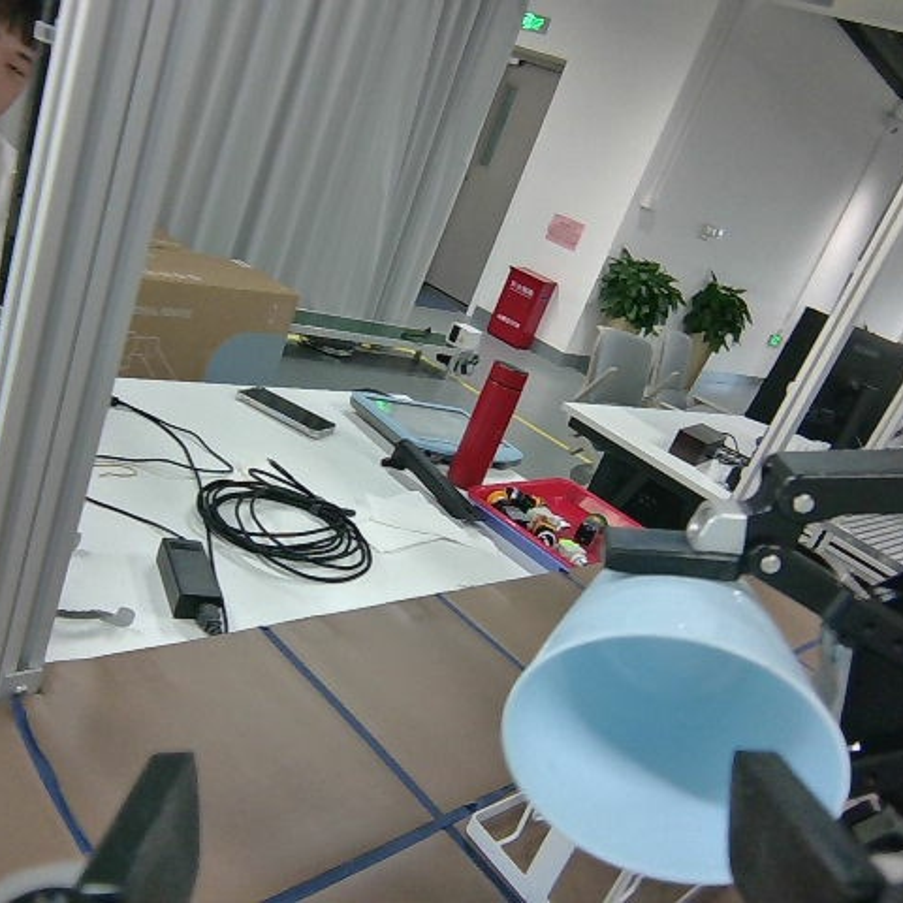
* **gripper tip distance to the white IKEA cup seen at (666, 676):** 12.7 cm
